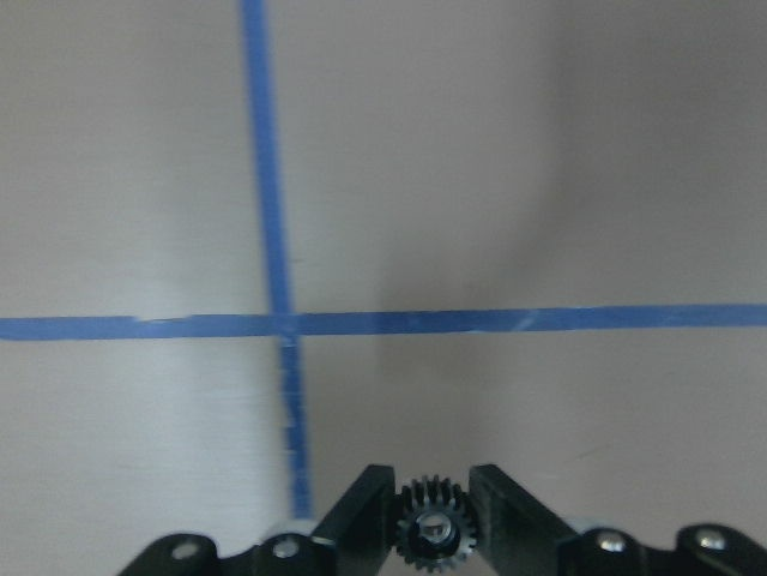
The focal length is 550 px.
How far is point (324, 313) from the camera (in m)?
0.257
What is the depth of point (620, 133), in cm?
24.0
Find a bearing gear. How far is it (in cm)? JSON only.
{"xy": [435, 525], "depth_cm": 15.0}
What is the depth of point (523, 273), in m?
0.253
